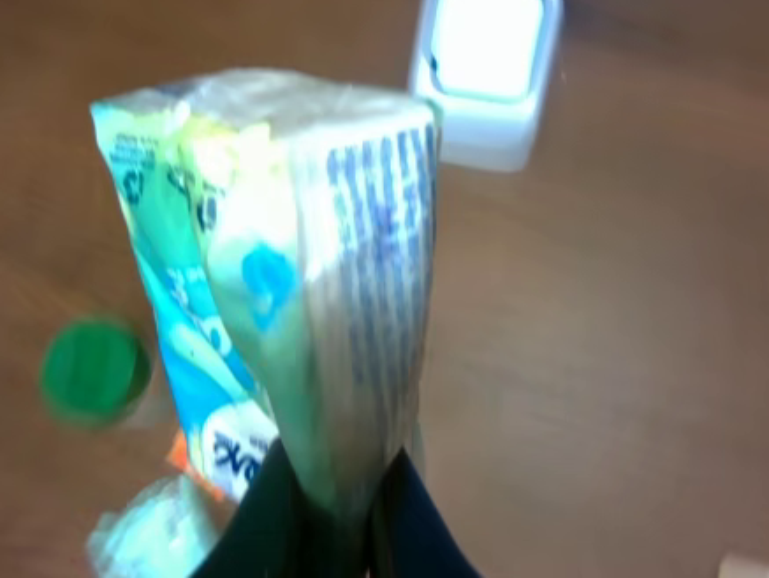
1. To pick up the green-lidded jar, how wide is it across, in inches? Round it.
3 in
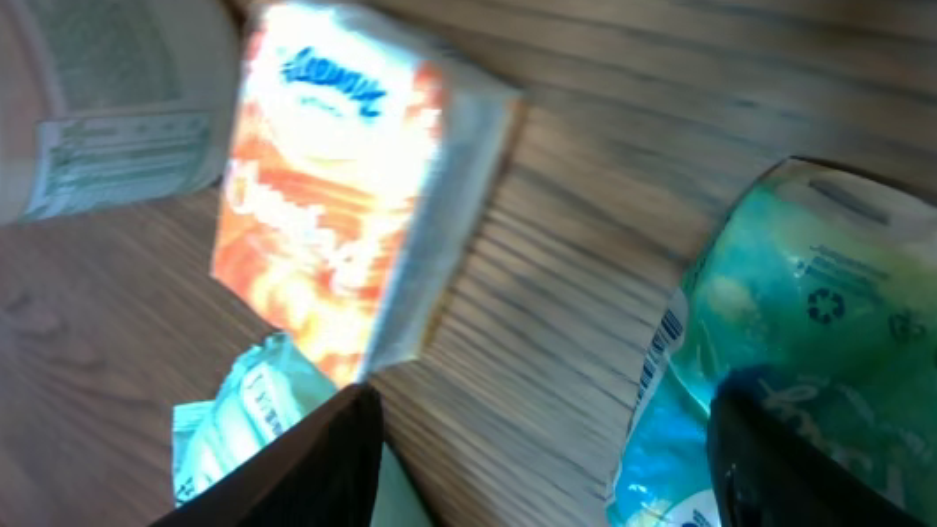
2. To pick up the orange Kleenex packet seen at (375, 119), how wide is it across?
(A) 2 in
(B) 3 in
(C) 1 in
(A) 2 in
